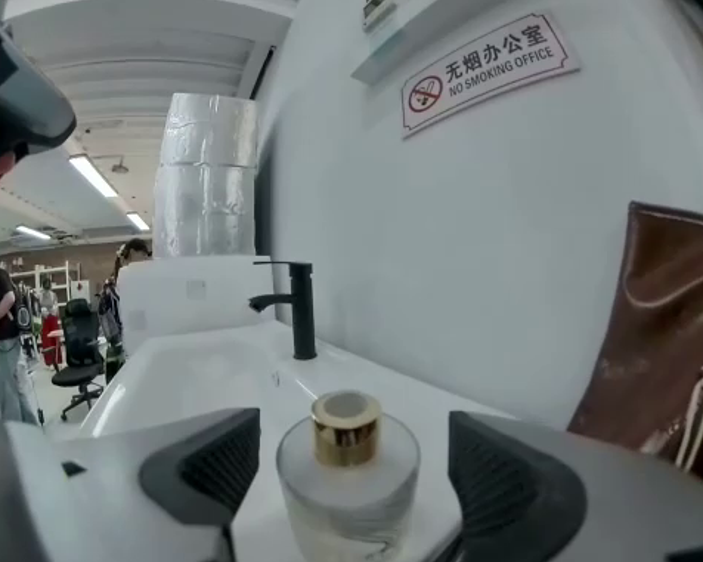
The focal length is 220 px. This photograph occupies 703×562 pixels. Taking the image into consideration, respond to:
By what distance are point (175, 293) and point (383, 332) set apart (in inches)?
24.54

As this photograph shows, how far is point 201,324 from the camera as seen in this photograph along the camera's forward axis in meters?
0.599

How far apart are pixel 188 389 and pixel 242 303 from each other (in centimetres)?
43.6

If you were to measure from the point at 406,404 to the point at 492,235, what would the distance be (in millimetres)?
210

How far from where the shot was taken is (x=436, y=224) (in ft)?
0.917

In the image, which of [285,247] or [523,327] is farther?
[285,247]

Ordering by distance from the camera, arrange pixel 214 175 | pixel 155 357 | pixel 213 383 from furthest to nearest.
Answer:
pixel 214 175, pixel 155 357, pixel 213 383

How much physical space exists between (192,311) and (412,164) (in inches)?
27.16

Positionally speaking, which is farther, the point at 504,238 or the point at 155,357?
the point at 155,357

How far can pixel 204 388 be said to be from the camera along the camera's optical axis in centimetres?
27.3

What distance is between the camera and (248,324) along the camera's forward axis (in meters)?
0.680

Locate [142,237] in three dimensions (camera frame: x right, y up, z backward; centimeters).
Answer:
(-511.1, 119.8, -424.2)

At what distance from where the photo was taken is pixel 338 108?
1.530 feet

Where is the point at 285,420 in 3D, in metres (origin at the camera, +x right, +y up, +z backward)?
(-0.073, -0.154, -0.212)

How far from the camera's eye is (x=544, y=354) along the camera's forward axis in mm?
170

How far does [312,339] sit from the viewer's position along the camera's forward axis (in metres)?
0.392

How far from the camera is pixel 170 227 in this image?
606mm

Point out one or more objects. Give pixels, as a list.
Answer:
- gold collar [347, 429]
- bottle [347, 496]
